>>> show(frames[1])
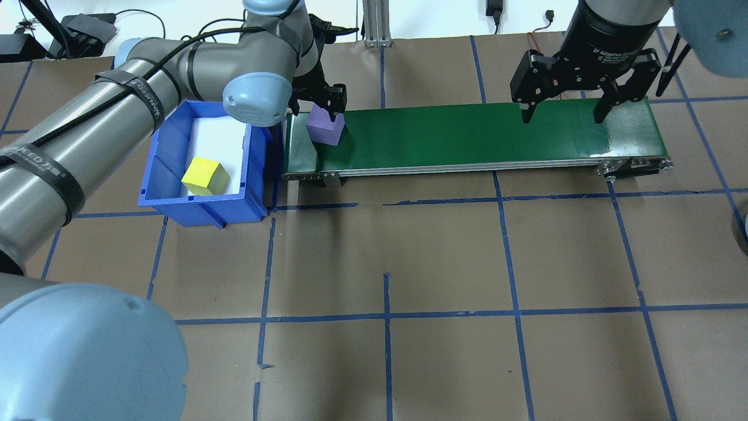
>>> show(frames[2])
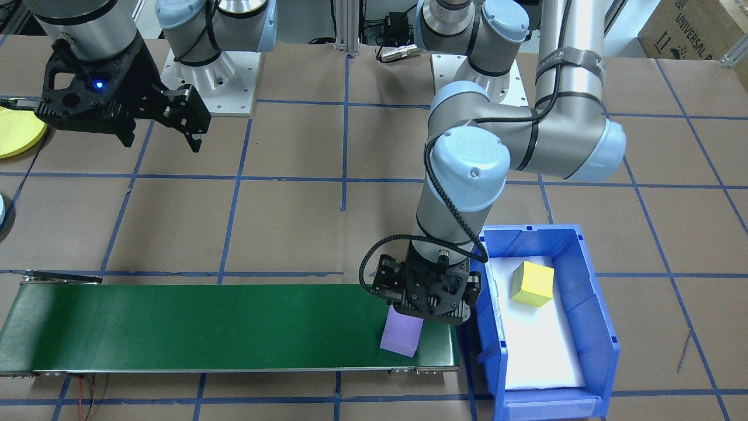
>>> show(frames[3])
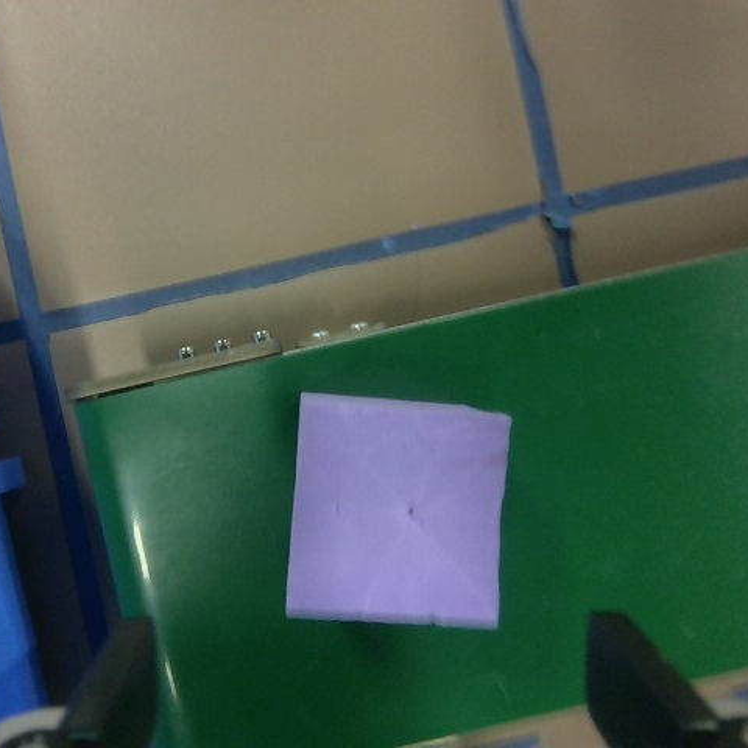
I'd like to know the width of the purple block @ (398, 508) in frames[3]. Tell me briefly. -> Edge to edge, the purple block @ (398, 508) in frames[3] spans 7.1cm.
